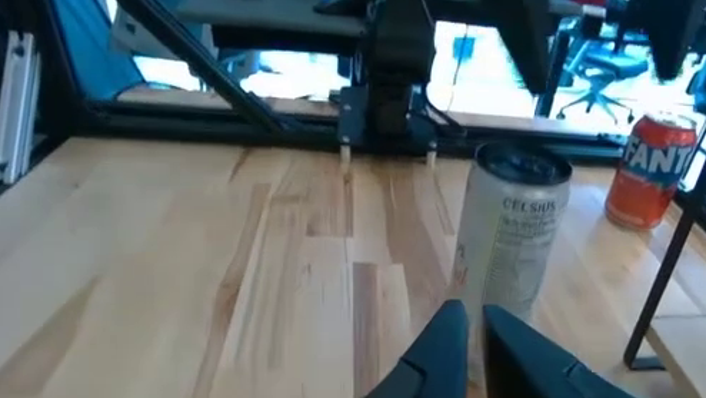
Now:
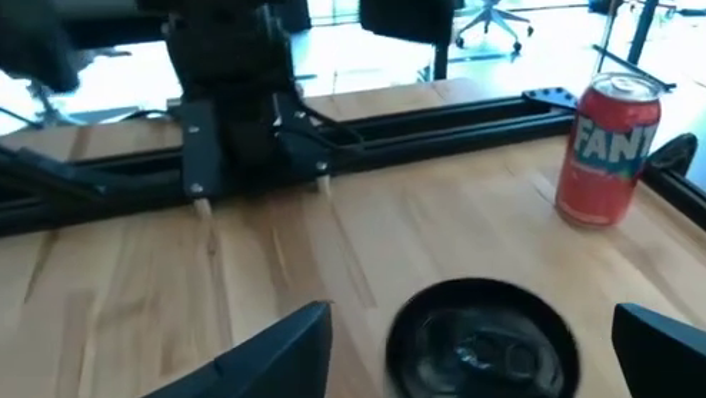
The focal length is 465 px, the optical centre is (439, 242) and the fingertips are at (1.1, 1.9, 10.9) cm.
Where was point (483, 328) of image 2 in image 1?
[525, 157]
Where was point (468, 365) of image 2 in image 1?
[514, 164]
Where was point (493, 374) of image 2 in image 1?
[526, 167]
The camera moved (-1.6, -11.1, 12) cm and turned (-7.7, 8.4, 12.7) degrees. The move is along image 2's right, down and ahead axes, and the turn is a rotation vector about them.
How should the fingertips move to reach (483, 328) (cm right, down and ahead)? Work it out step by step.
Same point in image 1: (525, 157)
Lens distortion: small
Without the rotation = (525, 157) rotated by (7.7, -8.4, -12.7) degrees = (430, 83)
Parallax in y = 83 − 328 = -245 px
Pixels from centre = 83 − 242 = -159 px
Depth = (focal length × move down − pixels from centre × move ahead) ÷ parallax = (465 × (-11.1) − (-159) × 12) ÷ (-245) = (-5161.5 − (-1908)) ÷ (-245) = -3253.5 ÷ (-245) = 13.3 cm
Right of the camera = (x − centre x) × depth ÷ focal length = (483 − 439) × 13.3 ÷ 465 = 1.3 cm
Down from the camera = (y − centre y) × depth ÷ focal length = (328 − 242) × 13.3 ÷ 465 = 2.5 cm
Offset = (right, down, depth) − fingertips = (1.3, 2.5, 13.3) − (1.1, 1.9, 10.9) = (0.2, 0.6, 2.4) cm
Would the fingertips close on that exact spot? no
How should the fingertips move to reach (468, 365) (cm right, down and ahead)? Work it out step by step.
Same point in image 1: (514, 164)
Lens distortion: small
Without the rotation = (514, 164) rotated by (7.7, -8.4, -12.7) degrees = (421, 92)
Parallax in y = 92 − 365 = -273 px
Pixels from centre = 92 − 242 = -150 px
Depth = (focal length × move down − pixels from centre × move ahead) ÷ parallax = (465 × (-11.1) − (-150) × 12) ÷ (-273) = (-5161.5 − (-1800)) ÷ (-273) = -3361.5 ÷ (-273) = 12.3 cm
Right of the camera = (x − centre x) × depth ÷ focal length = (468 − 439) × 12.3 ÷ 465 = 0.8 cm
Down from the camera = (y − centre y) × depth ÷ focal length = (365 − 242) × 12.3 ÷ 465 = 3.3 cm
Offset = (right, down, depth) − fingertips = (0.8, 3.3, 12.3) − (1.1, 1.9, 10.9) = (-0.3, 1.4, 1.4) cm
Would the fingertips close on that exact spot? no
